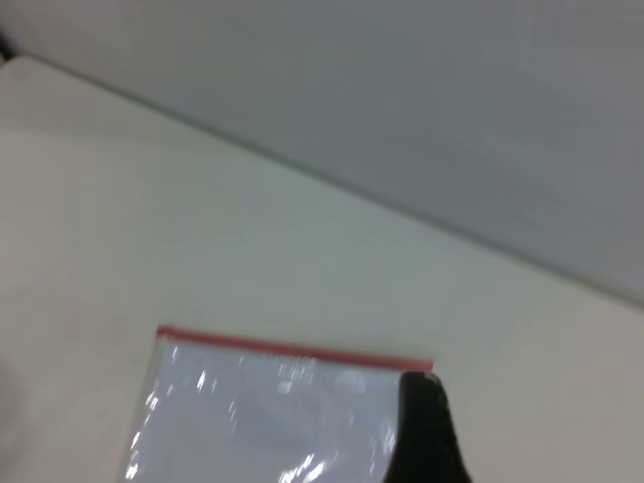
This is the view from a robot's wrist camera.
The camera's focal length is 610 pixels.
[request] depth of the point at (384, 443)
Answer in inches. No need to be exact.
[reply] It's about 26 inches away.
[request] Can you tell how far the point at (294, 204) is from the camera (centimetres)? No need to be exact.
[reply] It's roughly 79 centimetres from the lens.
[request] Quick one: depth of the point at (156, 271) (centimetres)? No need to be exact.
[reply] Estimated at 76 centimetres.
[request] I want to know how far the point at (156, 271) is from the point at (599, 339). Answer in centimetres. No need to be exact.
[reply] Straight line: 52 centimetres.
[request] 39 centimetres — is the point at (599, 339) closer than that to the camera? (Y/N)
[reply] N.
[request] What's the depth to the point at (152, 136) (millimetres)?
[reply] Somewhere near 852 millimetres.
